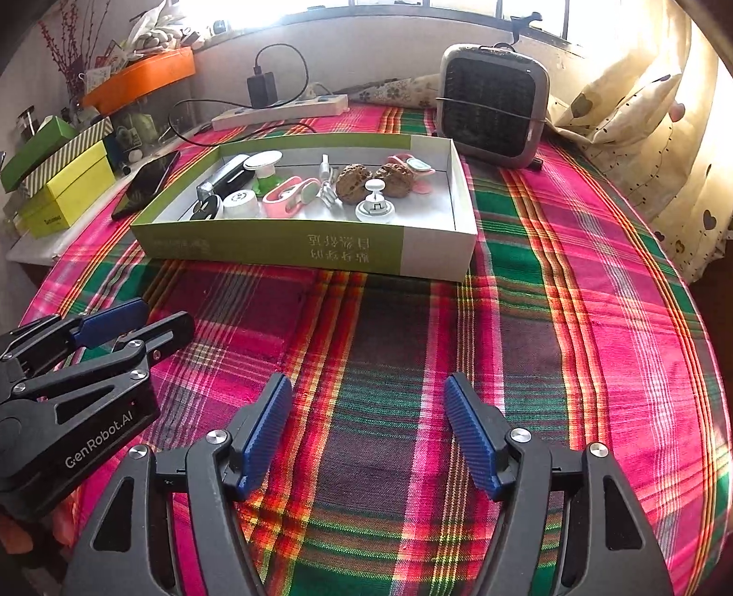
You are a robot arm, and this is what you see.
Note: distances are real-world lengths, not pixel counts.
A straight line from pixel column 275, row 516 to pixel column 555, row 240 would be 24.9 cm long.
From the look of it, pixel column 275, row 516 is 8.7 cm from the camera.
From the camera's viewpoint, the farther of pixel column 122, row 357 and pixel column 199, row 257 is pixel column 199, row 257.
